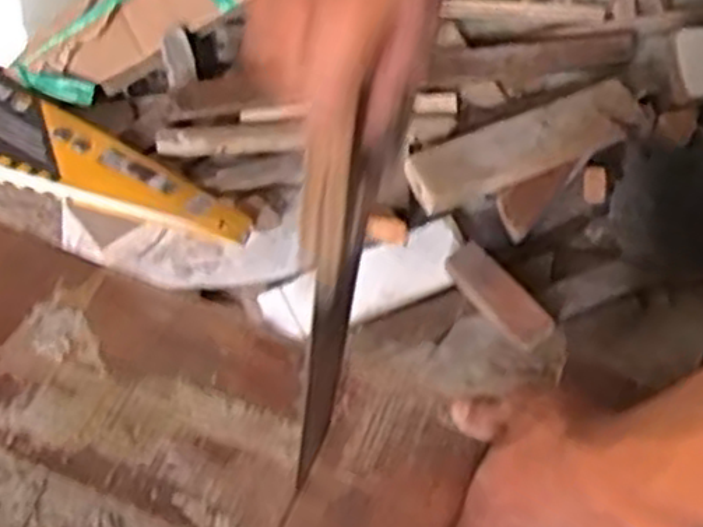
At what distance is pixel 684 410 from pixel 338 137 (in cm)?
15.5

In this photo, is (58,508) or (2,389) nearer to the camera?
(2,389)

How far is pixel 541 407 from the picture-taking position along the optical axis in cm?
40.9

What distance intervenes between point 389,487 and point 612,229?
1.311 ft

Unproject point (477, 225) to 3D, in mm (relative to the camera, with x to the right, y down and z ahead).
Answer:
(109, -33, 802)

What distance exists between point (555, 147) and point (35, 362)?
0.490 metres

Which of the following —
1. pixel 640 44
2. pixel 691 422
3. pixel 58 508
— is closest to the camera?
pixel 691 422

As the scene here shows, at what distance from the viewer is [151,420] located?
0.487m

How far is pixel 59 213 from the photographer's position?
0.833m

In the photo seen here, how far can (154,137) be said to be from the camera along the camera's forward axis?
844 mm

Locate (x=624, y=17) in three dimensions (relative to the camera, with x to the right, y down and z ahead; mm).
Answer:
(273, -247, 921)

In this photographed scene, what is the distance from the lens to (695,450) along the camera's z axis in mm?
271

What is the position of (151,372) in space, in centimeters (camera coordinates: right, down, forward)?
(-10.6, 5.8, 50.1)

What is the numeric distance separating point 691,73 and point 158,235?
0.501 metres

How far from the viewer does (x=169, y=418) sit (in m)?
0.487

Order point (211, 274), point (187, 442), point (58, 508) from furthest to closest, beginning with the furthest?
1. point (211, 274)
2. point (58, 508)
3. point (187, 442)

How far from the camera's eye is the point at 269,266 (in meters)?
0.795

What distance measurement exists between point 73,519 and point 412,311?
0.304 meters

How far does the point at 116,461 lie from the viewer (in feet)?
1.555

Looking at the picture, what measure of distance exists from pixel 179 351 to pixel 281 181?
1.133 ft

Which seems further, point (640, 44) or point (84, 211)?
point (640, 44)

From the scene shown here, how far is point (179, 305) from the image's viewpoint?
52.8 centimetres
